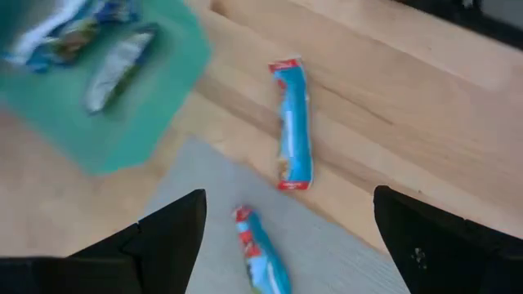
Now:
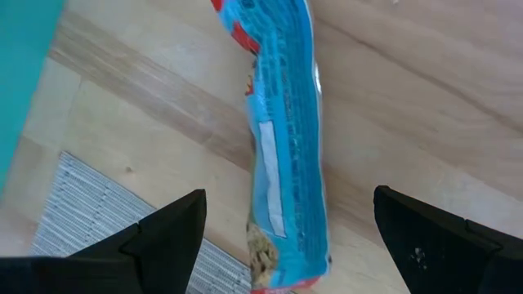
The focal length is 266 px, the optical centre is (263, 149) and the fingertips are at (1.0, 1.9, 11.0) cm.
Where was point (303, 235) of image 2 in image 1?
[302, 159]
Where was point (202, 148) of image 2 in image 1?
[257, 130]
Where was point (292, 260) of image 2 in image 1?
[296, 168]
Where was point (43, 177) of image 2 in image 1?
[175, 145]
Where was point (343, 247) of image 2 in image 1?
[320, 176]
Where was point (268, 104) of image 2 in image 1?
[289, 105]
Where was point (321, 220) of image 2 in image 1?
[309, 155]
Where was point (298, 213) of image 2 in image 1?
[300, 149]
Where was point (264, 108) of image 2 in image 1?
[288, 106]
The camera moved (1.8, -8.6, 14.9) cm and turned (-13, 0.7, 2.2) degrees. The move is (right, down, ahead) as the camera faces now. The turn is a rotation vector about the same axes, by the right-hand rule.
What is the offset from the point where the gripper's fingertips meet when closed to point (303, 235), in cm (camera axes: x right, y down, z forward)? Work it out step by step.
Match in image 1: (302, 159)
Lens distortion: small
Corrected for the turn = (302, 159) rotated by (13, -0.7, -2.2) degrees = (299, 97)
Shift in y = 97 − 235 = -138 px
Pixels from centre = 97 − 149 = -52 px
Depth = (focal length × move down − pixels from centre × move ahead) / shift = (266 × (-8.6) − (-52) × 14.9) / (-138) = (-2287.6 − (-774.8)) / (-138) = -1512.8 / (-138) = 11.0 cm
Right of the camera = (x − centre x) × depth / focal length = (303 − 263) × 11.0 / 266 = 1.7 cm
Down from the camera = (y − centre y) × depth / focal length = (235 − 149) × 11.0 / 266 = 3.6 cm
From the fingertips = (right, down, depth) − fingertips = (1.7, 3.6, 11.0) − (1.0, 1.9, 11.0) = (0.7, 1.7, 0.0) cm
Between the fingers? maybe
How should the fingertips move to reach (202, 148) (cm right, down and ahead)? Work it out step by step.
Match in image 1: (257, 130)
Lens distortion: small
Corrected for the turn = (257, 130) rotated by (13, -0.7, -2.2) degrees = (251, 68)
Shift in y = 68 − 148 = -80 px
Pixels from centre = 68 − 149 = -81 px
Depth = (focal length × move down − pixels from centre × move ahead) / shift = (266 × (-8.6) − (-81) × 14.9) / (-80) = (-2287.6 − (-1206.9)) / (-80) = -1080.7 / (-80) = 13.5 cm
Right of the camera = (x − centre x) × depth / focal length = (202 − 263) × 13.5 / 266 = -3.1 cm
Down from the camera = (y − centre y) × depth / focal length = (148 − 149) × 13.5 / 266 = -0.1 cm
From the fingertips = (right, down, depth) − fingertips = (-3.1, -0.1, 13.5) − (1.0, 1.9, 11.0) = (-4.1, -2.0, 2.5) cm
Between the fingers? no
